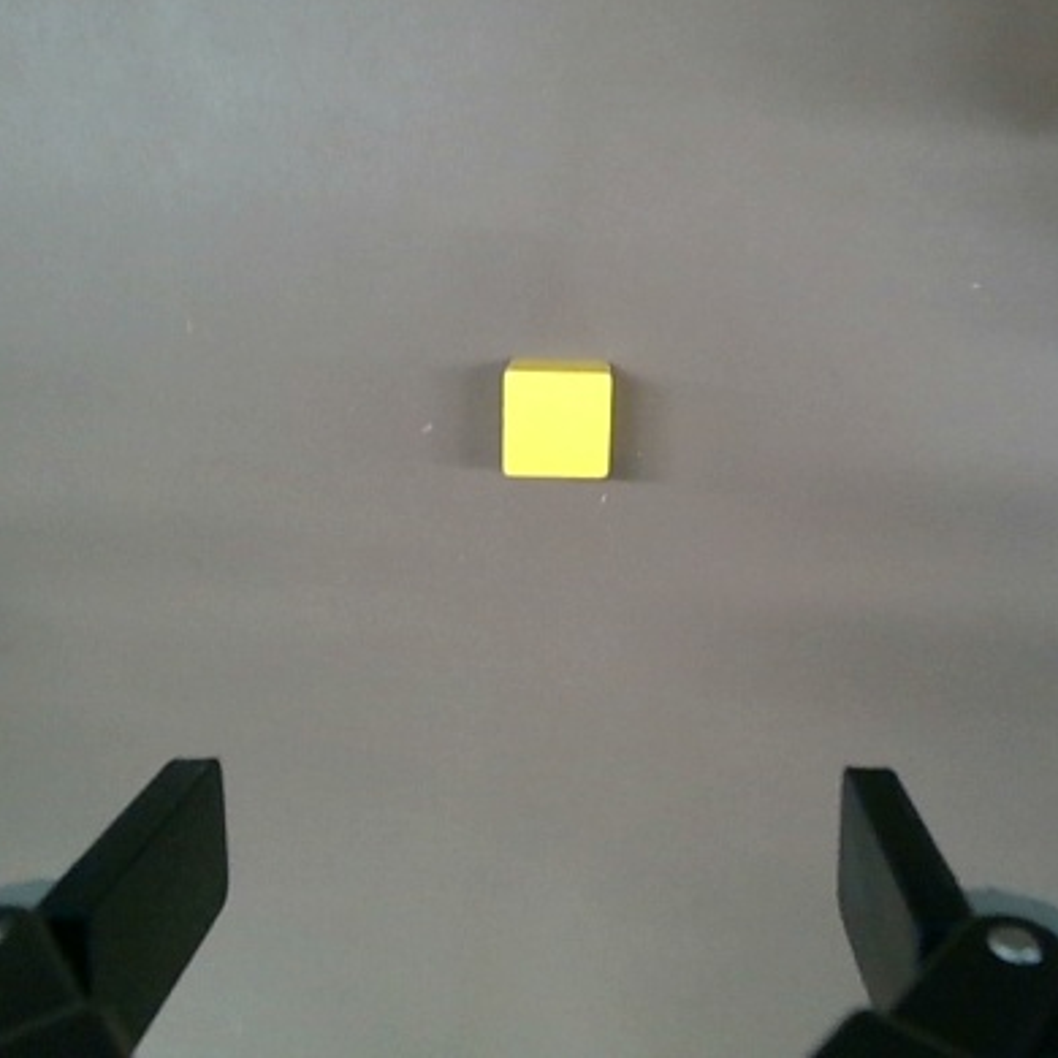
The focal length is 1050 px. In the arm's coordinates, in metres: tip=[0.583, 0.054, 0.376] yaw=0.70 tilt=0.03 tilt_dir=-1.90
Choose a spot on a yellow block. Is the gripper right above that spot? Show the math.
Yellow block: at (554, 400)
Going straight down, the gripper lands at: (598, 448)
Gap right in the image ≈ -0.020 m
Gap up in the image ≈ 0.022 m
Image right, in the arm's axes = (cos(yaw), sin(yaw)) = (cos(0.70), sin(0.70)) = (0.765, 0.644)
Image up, in the arm's axes = (-sin(yaw), cos(yaw)) = (-0.644, 0.765)
Move = gap right * image right + gap up * image up = -0.020 * (0.765, 0.644) + 0.022 * (-0.644, 0.765) = (-0.029, 0.004) m
Goal = tip + move = (0.583, 0.054) + (-0.029, 0.004) = (0.554, 0.058) m
Length of the move = sqrt((-0.029)^2 + 0.004^2) = 0.029 m
Lined up (within 0.02 m)? 0.029 >= 0.02, so no
